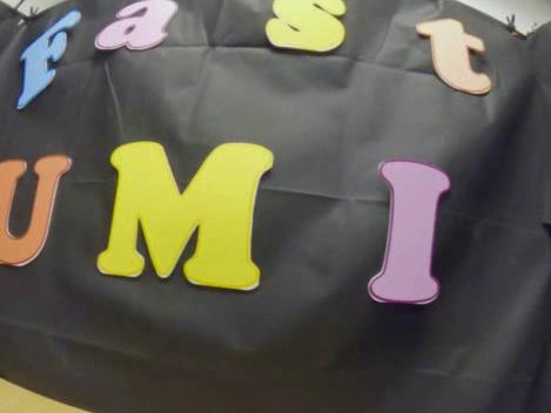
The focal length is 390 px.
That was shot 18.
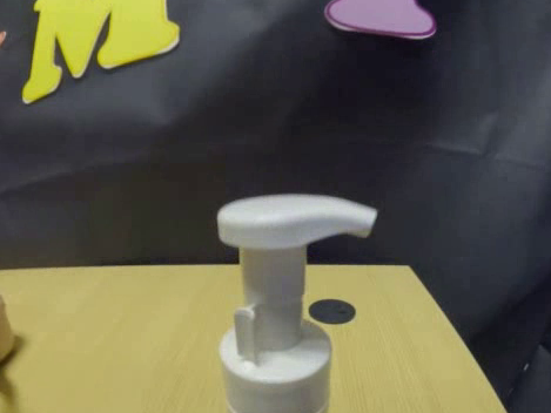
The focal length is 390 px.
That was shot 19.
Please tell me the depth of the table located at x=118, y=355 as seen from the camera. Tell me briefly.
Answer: About 14.3 inches.
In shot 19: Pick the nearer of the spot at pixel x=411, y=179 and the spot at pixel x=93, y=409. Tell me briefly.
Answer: I'd say the spot at pixel x=93, y=409.
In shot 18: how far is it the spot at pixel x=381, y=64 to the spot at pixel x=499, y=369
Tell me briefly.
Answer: ~34.6 inches
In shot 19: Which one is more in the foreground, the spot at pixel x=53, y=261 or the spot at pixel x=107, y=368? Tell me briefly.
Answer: The spot at pixel x=107, y=368 is nearer.
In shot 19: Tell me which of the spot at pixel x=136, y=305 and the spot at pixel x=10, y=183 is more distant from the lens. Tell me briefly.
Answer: That's the spot at pixel x=10, y=183.
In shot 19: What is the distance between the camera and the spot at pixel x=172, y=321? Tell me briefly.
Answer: About 17.2 inches from the camera.
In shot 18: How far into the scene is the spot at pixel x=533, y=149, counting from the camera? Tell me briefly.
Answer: About 34.9 inches.
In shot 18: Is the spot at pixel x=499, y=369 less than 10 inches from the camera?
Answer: Nope
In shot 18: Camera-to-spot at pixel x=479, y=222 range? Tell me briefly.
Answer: 31.9 inches.
